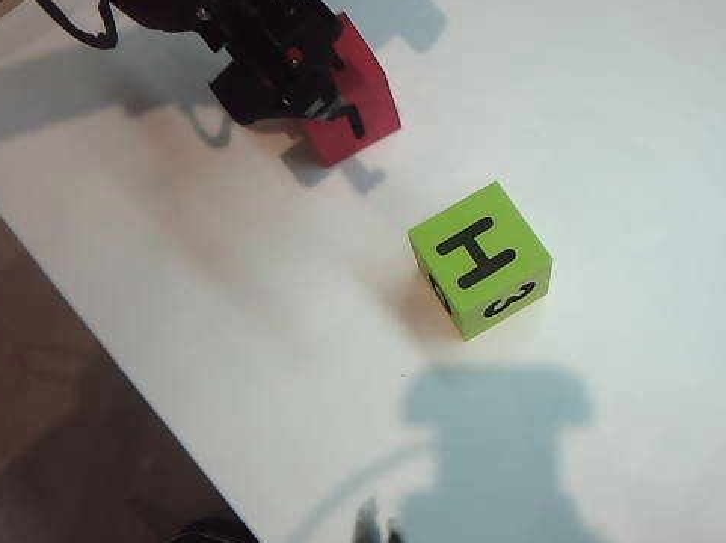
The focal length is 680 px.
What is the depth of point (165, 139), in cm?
42.0
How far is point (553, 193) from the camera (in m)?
0.384
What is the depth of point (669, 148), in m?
0.387
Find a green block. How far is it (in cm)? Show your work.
Pixel: (479, 252)
Edges: (452, 206), (514, 312)
Size in pixels = √((514 − 452)² + (312 − 206)²) = 123 px
True size ≈ 6.3 cm
Distance from the camera = focal length × true size / size in pixels = 680 × 6.3 / 123 = 34.8 cm
